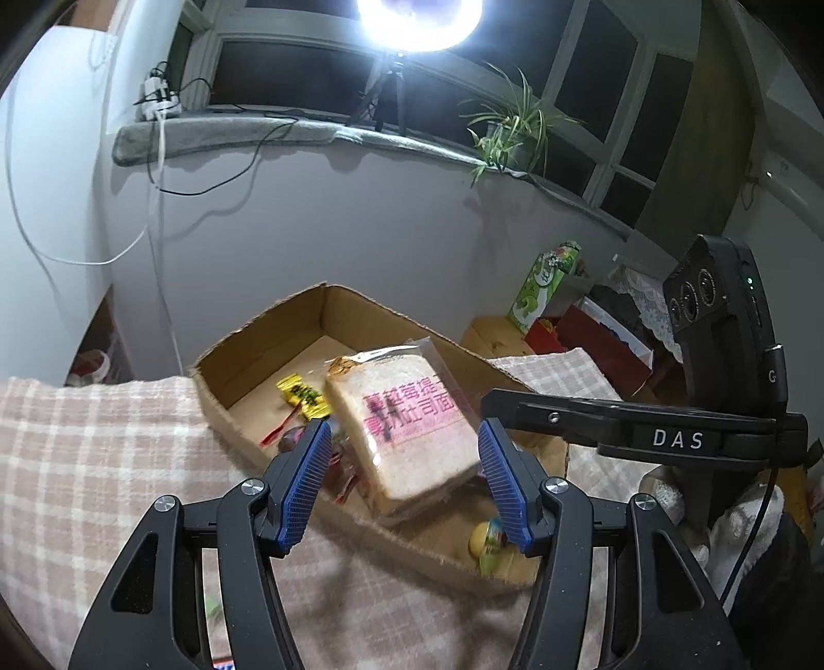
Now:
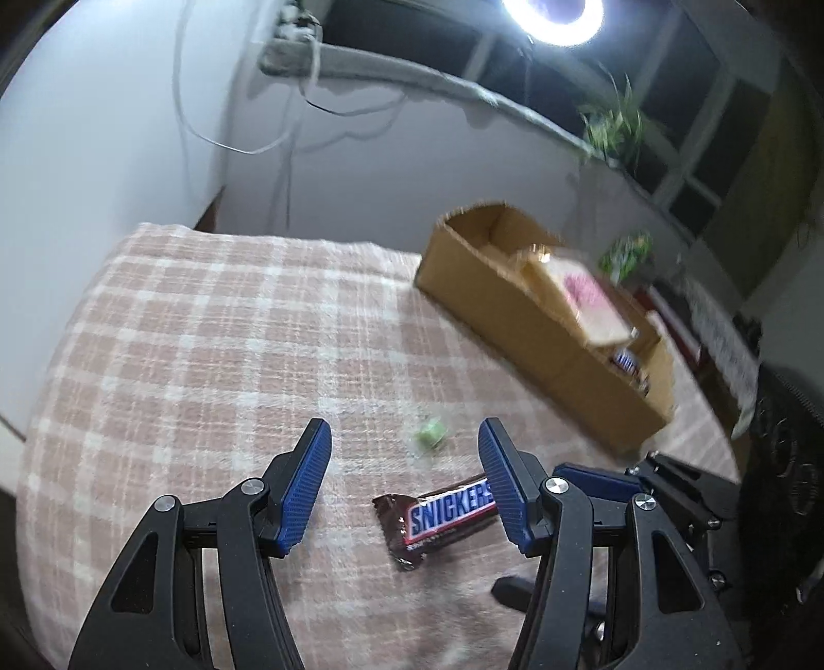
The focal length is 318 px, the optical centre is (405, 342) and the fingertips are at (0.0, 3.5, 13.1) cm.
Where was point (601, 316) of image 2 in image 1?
[426, 443]
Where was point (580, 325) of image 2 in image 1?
[381, 473]
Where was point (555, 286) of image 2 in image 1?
[353, 415]
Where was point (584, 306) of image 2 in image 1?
[396, 438]
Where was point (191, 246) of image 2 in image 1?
[36, 406]
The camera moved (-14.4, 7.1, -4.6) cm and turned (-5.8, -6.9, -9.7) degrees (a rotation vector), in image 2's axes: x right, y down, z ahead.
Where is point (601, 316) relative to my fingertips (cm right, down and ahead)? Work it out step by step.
Same point in image 1: (426, 443)
Lens distortion: too large to triangulate
Estimated depth ~ 24.5 cm
Right of the camera ~ 17.5 cm
Down from the camera ~ -2.4 cm
From the fingertips = (right, down, depth) - fingertips = (17.5, -2.4, 24.5) - (0.0, 3.5, 13.1) = (17.5, -5.9, 11.4) cm
Between the fingers? no
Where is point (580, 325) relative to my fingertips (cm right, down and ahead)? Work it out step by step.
Same point in image 1: (381, 473)
Lens distortion: too large to triangulate
Estimated depth ~ 22.7 cm
Right of the camera ~ 14.0 cm
Down from the camera ~ -1.3 cm
From the fingertips = (right, down, depth) - fingertips = (14.0, -1.3, 22.7) - (0.0, 3.5, 13.1) = (14.0, -4.8, 9.6) cm
Between the fingers? no
